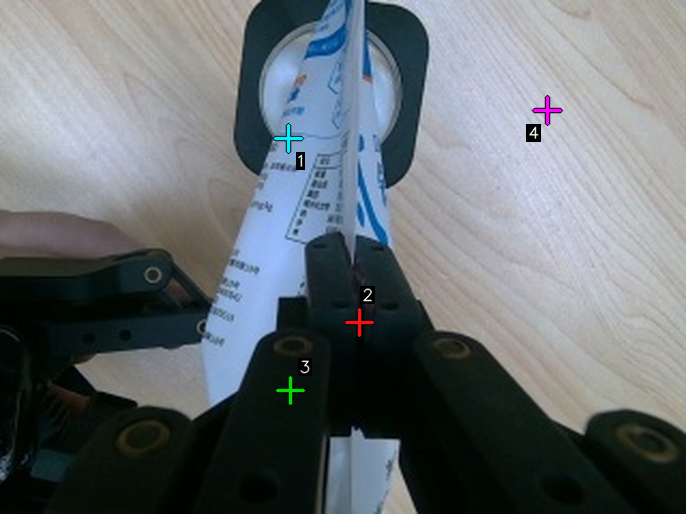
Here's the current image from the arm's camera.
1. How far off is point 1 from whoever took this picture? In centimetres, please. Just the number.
15.3
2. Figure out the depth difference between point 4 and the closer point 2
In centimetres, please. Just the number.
19.3
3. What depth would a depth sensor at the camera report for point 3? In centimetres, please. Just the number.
6.2
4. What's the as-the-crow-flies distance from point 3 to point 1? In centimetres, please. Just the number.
10.9
